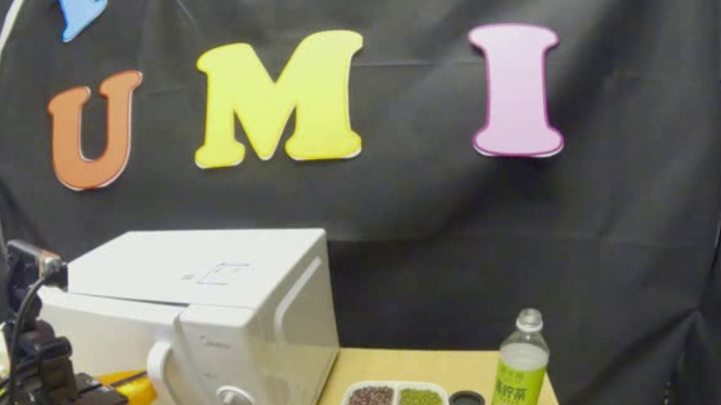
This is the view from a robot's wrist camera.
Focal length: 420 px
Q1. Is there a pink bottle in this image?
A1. No

Q2. Give me the range from the camera to pixel (637, 196). [inches]
A2. I'd say 25.9 inches.

Q3. What's the camera depth reading for pixel (469, 81)? [inches]
A3. It's about 28.7 inches away.

